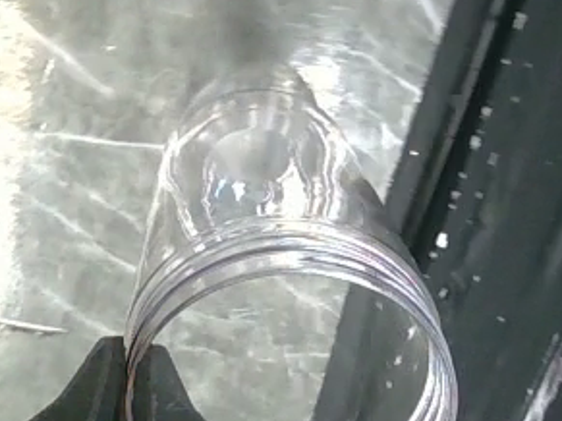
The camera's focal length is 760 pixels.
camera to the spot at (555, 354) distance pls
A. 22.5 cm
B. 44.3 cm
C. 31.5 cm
C
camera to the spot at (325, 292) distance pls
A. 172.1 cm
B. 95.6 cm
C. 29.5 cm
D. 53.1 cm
C
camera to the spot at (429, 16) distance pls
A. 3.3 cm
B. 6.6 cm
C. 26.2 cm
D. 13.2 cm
C
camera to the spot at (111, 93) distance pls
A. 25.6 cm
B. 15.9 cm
A
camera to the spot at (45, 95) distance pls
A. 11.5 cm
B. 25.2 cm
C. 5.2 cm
B
